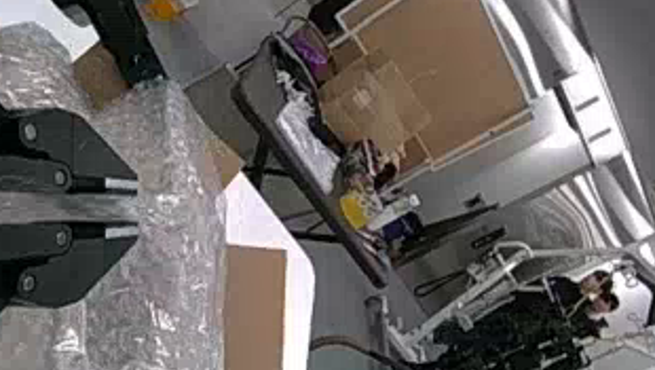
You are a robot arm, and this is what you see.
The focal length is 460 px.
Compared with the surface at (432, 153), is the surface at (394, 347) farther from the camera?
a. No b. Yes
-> a.
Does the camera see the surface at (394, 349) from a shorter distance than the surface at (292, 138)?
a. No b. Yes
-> a.
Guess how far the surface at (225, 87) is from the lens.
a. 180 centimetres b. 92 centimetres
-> a.
